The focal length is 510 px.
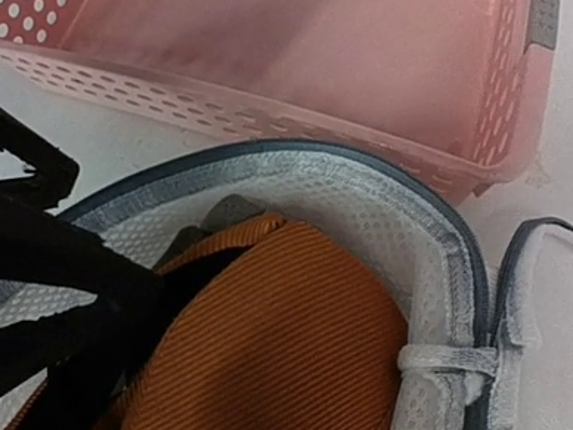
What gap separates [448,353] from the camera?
5.52 inches

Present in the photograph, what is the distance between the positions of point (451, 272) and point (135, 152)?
0.648ft

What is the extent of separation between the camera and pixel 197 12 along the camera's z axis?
0.980 ft

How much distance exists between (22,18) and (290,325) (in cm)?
25.5

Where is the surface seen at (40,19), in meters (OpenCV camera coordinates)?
(-0.153, -0.127, 0.281)

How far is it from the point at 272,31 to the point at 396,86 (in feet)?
0.262

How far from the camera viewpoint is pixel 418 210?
0.529 feet

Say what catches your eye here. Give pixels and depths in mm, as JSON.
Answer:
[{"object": "lid", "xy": [567, 376], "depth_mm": 156}, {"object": "bra", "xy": [278, 359], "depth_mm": 138}]

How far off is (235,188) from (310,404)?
7.2 cm

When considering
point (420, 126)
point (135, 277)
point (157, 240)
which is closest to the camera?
point (135, 277)

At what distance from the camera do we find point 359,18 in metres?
0.286

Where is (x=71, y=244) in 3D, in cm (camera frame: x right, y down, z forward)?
(-4.5, 0.6, 10.0)

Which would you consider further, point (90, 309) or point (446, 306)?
point (446, 306)

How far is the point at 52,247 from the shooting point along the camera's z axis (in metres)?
0.093

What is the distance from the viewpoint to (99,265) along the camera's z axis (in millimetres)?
108

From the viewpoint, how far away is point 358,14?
287mm

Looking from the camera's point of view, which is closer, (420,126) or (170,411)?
(170,411)

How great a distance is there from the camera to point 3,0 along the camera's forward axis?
24.7cm
